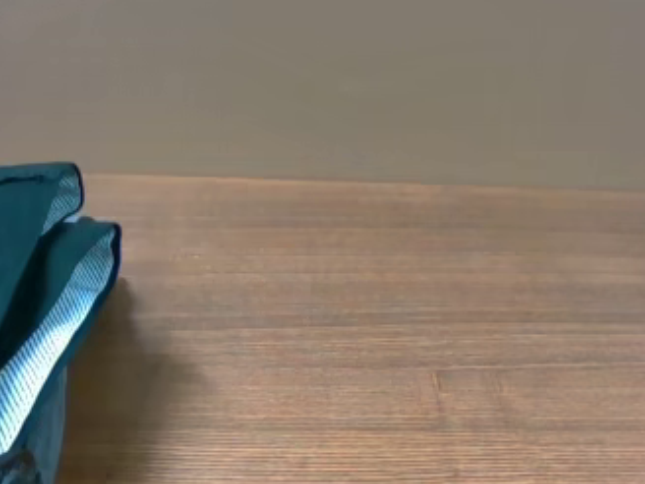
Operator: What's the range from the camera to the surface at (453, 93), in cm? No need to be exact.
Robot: around 58 centimeters
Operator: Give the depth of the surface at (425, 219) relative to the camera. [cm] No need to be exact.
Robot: around 55 centimeters
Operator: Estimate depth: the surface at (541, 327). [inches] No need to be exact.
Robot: around 16 inches
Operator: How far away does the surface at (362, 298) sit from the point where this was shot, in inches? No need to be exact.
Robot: around 17 inches
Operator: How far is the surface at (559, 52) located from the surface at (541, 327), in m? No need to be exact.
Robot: around 0.27 meters
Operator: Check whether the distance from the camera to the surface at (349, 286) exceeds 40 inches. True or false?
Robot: false
